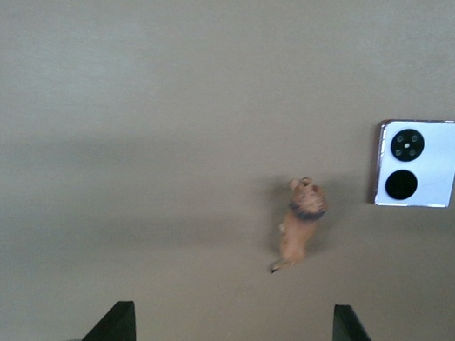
Give me the depth of the phone near (418, 153).
A: 20.2 in
B: 12.7 in

B

To aim at the phone near (418, 153), where should the TCP go, across and up or down?
A: 6.6 in to the left; 3.5 in down
B: 6.6 in to the left; 3.5 in up
C: 6.6 in to the right; 3.5 in up
D: 6.6 in to the right; 3.5 in down

C

